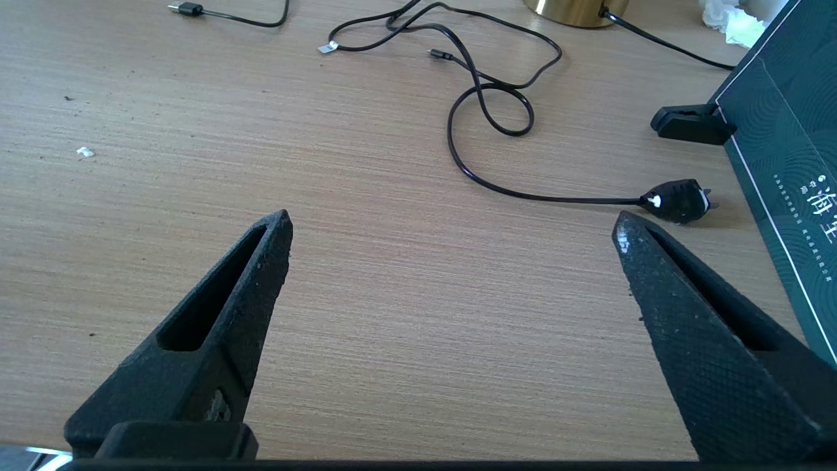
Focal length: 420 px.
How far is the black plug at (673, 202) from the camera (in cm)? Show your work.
Actual size ≈ 4.3 cm
Endpoints: (649, 211), (709, 191)
Apparent size = √((709 - 649)² + (211 - 191)²) = 63 px
Distance = focal length × actual size / apparent size = 420 × 4.3 / 63 = 28.7 cm
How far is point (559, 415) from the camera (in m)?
0.226
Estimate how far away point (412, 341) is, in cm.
24.3
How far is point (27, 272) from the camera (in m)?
0.248
